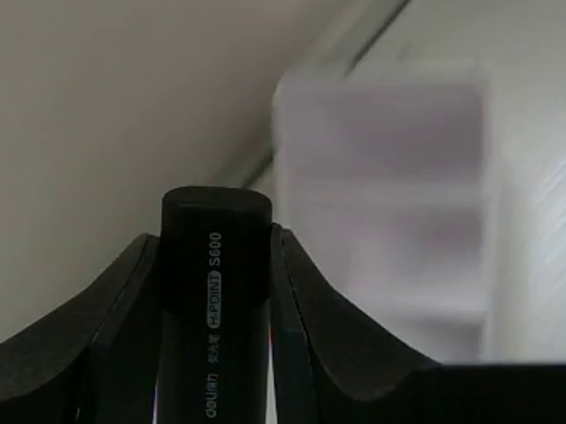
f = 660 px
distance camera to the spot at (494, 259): 38 cm
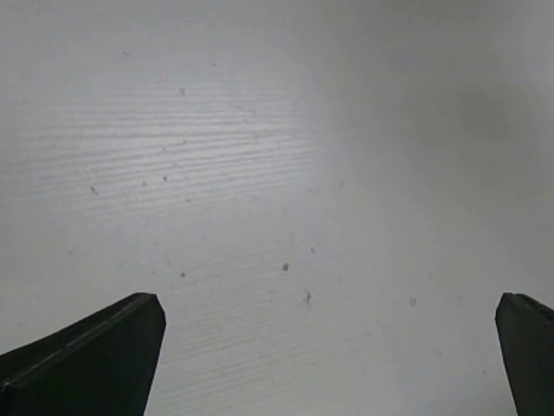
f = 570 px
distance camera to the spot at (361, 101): 45 cm
